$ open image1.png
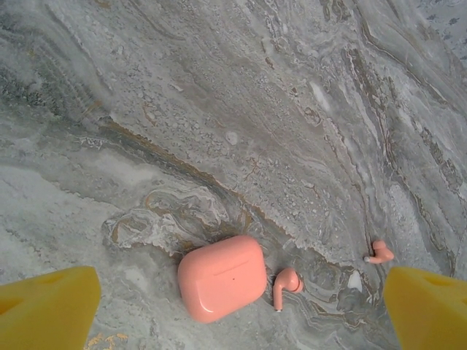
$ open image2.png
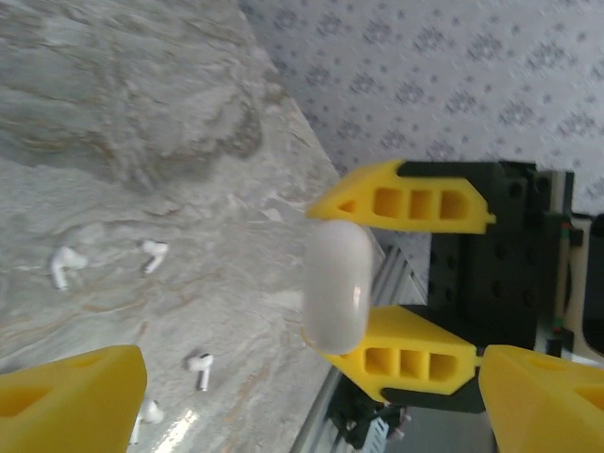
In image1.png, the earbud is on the right.
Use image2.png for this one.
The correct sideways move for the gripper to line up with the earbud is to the left.
